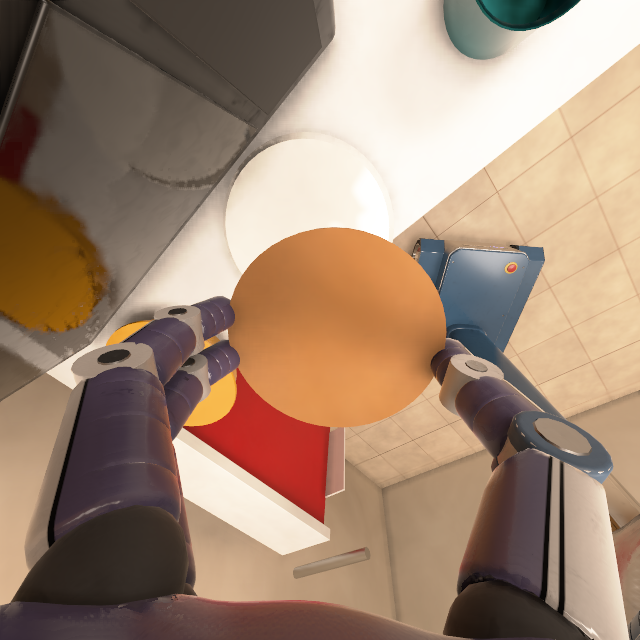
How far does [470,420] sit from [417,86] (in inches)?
17.77

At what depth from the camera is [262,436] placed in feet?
3.677

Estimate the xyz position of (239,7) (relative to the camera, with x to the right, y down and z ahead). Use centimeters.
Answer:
(-5.6, -21.6, 18.0)

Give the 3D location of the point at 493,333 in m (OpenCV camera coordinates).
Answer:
(0.804, 0.063, 1.206)

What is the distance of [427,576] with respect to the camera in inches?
65.11

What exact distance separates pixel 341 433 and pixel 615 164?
172.9 centimetres

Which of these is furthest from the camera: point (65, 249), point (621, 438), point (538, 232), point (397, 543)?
point (397, 543)

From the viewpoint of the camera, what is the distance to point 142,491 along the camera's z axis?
40 millimetres

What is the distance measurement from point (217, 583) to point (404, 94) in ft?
5.303

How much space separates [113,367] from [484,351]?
3.849ft

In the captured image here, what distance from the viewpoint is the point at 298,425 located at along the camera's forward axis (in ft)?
4.381

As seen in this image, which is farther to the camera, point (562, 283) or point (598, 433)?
point (598, 433)

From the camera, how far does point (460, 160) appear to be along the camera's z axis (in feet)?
1.283

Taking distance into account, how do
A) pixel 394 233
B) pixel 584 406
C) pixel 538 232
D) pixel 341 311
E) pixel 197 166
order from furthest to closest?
pixel 584 406, pixel 538 232, pixel 394 233, pixel 197 166, pixel 341 311

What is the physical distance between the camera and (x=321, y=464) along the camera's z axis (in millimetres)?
1300

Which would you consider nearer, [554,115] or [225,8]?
[225,8]

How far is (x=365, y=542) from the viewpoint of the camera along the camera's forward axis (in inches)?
70.13

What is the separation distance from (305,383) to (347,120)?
1.351 ft

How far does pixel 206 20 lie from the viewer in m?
0.168

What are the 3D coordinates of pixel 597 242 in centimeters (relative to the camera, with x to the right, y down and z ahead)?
(131.6, -36.7, 123.4)

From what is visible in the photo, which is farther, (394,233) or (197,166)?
(394,233)

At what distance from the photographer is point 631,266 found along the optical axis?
49.99 inches

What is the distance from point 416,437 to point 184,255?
2.029 m
